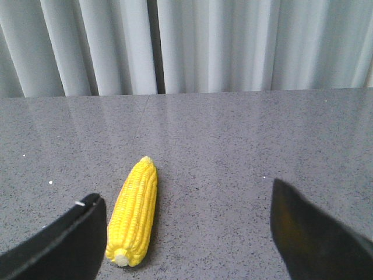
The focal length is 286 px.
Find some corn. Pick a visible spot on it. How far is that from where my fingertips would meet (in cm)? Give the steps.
Where the fingertips would meet: pixel (191, 212), depth ~ 11.7 cm
Corn: pixel (134, 211), depth ~ 33.6 cm
Forward = object depth - fingertip depth = 33.6 - 11.7 = 21.9 cm
Right of the fingertips ~ -6.2 cm
Down from the fingertips ~ 5.9 cm
Straight-line distance = sqrt(forward**2 + right**2 + down**2) = sqrt(21.9**2 + (-6.2)**2 + 5.9**2) = 23.5 cm
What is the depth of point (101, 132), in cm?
59.0
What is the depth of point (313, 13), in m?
0.644
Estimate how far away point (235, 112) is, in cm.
63.8
